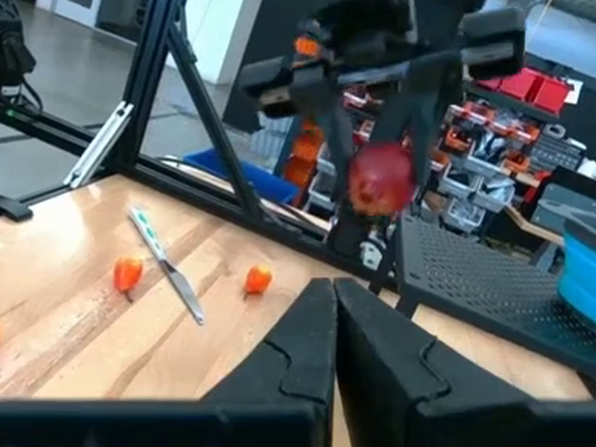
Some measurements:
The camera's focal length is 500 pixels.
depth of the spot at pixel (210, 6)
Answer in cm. Roughly 440.1 cm
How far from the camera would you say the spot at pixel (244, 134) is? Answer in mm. Roughly 3606 mm
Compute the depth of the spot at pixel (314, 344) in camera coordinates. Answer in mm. Roughly 73 mm
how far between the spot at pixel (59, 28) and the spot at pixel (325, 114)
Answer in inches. Roughly 226.1 in
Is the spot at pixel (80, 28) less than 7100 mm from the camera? Yes
